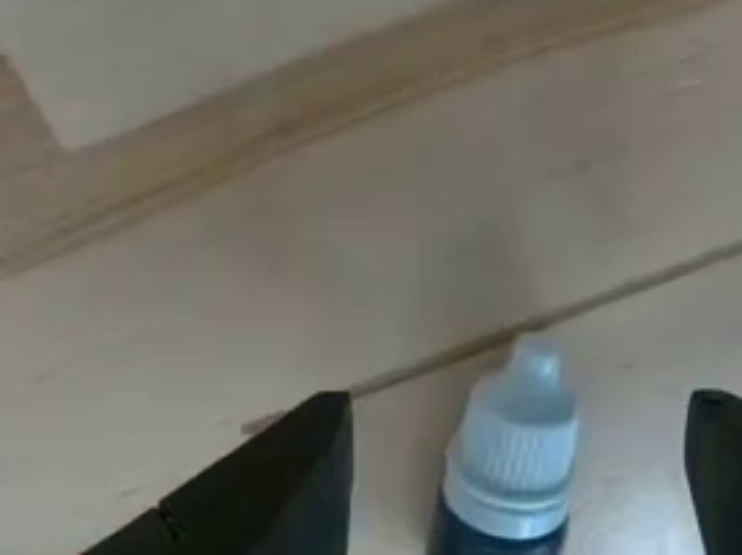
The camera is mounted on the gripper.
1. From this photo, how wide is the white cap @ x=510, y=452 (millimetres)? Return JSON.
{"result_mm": 15}
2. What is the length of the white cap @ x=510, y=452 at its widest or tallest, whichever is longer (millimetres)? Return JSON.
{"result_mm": 27}
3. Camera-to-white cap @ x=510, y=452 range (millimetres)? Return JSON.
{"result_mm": 116}
